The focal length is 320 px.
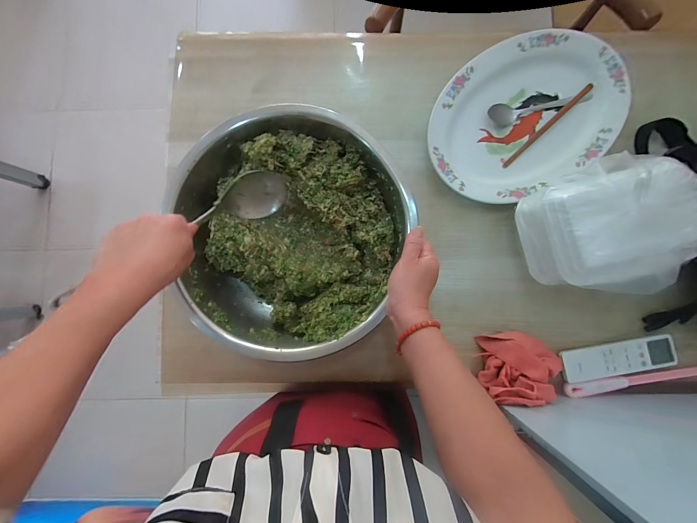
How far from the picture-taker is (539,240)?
453 mm

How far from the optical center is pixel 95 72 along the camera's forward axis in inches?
55.45

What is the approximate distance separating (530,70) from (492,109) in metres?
0.095

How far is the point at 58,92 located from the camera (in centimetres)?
139.1

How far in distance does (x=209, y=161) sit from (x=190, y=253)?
178 millimetres

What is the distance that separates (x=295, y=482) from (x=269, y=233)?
0.349 meters

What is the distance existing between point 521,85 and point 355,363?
21.85 inches

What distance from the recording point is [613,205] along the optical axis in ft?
1.261

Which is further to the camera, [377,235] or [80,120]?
[80,120]

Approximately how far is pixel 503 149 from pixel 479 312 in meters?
0.282

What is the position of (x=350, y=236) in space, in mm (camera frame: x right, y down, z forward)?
(3, -37, 469)

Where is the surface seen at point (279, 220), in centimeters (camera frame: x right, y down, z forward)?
(-11.3, -6.7, 52.2)

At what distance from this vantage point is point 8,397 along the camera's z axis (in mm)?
218

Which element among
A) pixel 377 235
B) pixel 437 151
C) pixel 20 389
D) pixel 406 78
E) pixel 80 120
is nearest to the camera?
pixel 20 389

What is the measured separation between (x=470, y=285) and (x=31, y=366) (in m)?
0.554

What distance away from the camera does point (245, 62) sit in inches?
21.28

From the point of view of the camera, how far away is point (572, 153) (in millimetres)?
526

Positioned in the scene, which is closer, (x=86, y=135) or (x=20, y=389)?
(x=20, y=389)

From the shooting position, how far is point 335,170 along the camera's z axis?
1.548 ft

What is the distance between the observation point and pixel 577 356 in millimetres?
534

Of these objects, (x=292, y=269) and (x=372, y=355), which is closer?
(x=292, y=269)

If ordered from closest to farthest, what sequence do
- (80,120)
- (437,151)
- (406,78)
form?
(437,151), (406,78), (80,120)

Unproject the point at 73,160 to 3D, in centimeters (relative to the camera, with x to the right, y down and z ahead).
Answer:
(-119.7, -44.0, 138.3)
